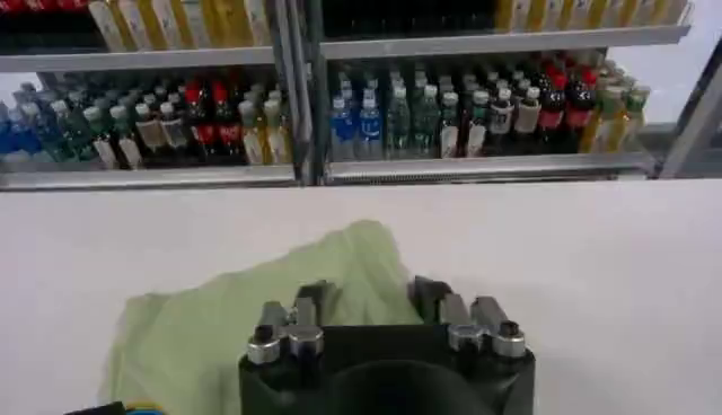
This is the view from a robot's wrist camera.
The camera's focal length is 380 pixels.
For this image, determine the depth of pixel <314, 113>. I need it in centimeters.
97.0
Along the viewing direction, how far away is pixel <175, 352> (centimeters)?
20.3
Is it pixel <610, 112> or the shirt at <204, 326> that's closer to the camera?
shirt at <204, 326>
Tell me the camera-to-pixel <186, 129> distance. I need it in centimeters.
104.3
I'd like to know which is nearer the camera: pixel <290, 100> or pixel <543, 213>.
pixel <543, 213>
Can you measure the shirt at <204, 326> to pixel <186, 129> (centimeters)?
97.3
